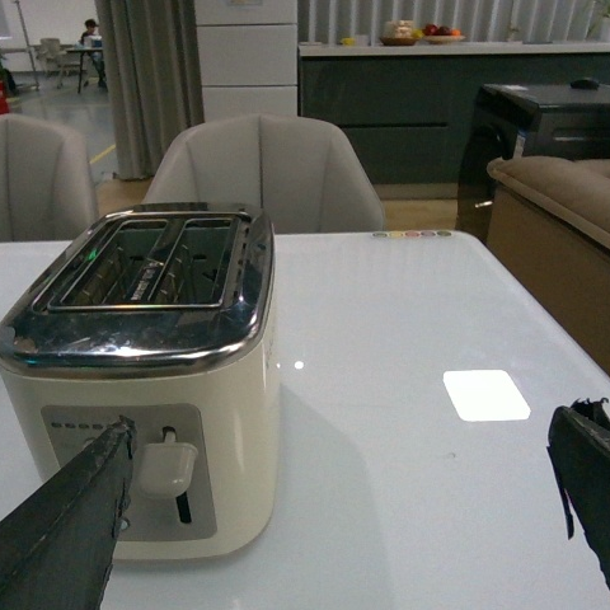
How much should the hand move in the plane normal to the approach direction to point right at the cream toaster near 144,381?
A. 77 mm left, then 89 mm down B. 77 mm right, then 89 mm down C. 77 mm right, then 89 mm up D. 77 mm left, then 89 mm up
A
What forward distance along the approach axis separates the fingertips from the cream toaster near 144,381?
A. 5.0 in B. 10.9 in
A
